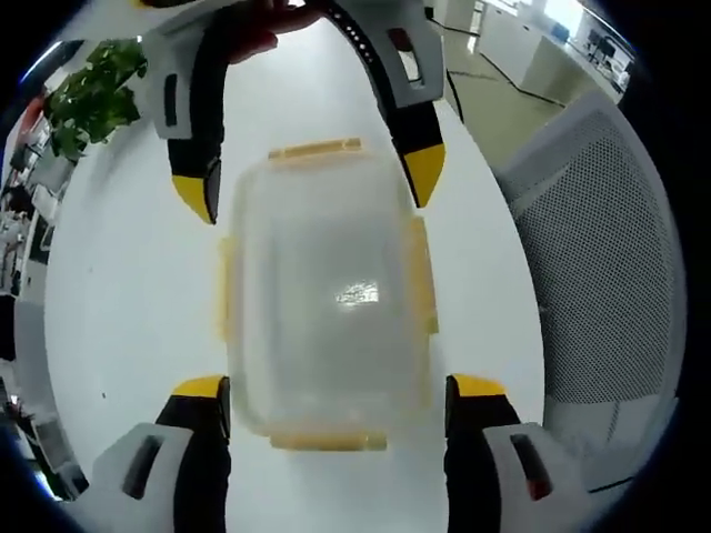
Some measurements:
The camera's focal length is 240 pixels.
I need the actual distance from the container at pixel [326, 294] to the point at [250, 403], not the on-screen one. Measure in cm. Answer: They're about 12.3 centimeters apart.
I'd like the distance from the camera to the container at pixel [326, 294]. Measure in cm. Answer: It's about 19.1 centimeters away.
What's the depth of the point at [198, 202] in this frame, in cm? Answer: Looks like 10.6 centimeters.
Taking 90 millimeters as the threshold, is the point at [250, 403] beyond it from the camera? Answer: yes
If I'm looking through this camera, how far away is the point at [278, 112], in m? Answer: It's roughly 0.249 meters from the lens.
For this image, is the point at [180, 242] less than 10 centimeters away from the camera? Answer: no
